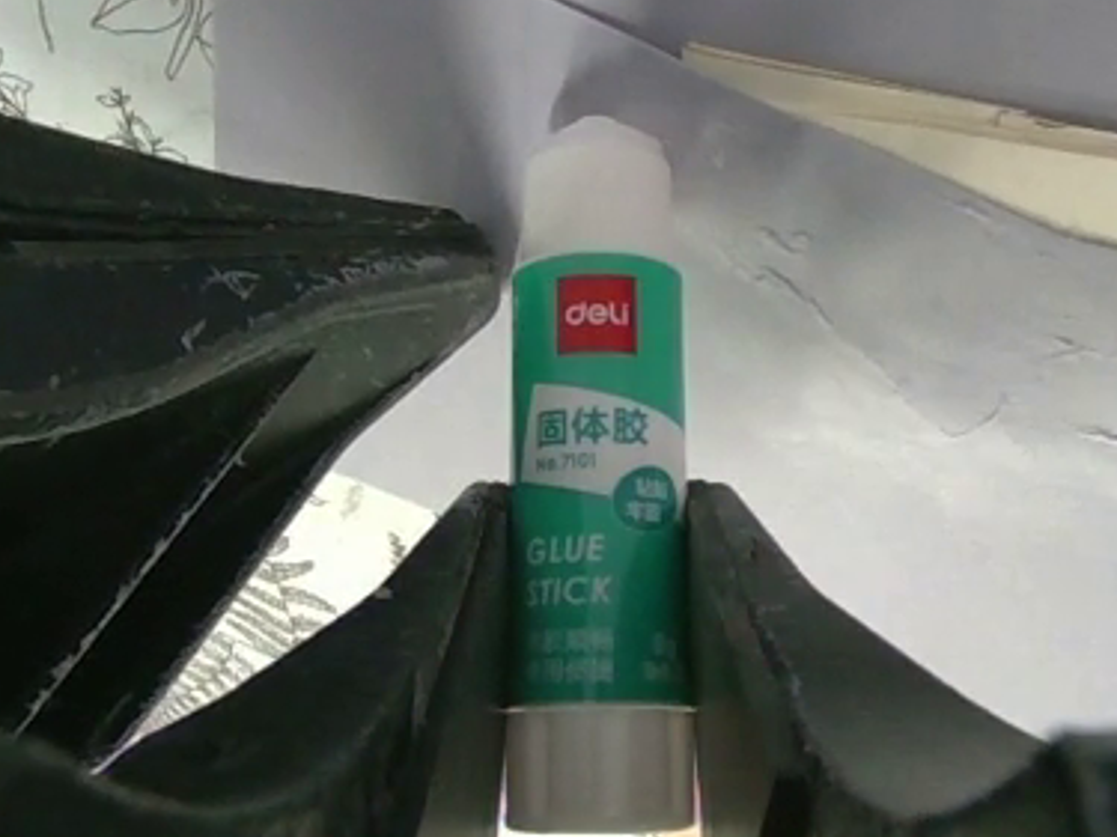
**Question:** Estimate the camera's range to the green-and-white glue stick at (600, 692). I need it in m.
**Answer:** Approximately 0.125 m.

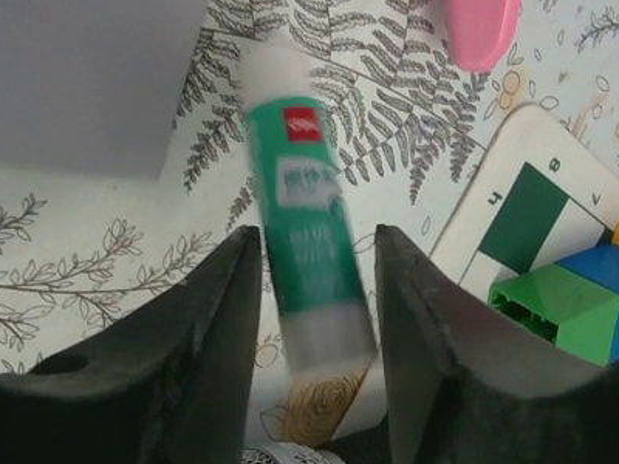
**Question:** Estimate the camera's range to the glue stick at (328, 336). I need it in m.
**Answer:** Approximately 0.125 m.

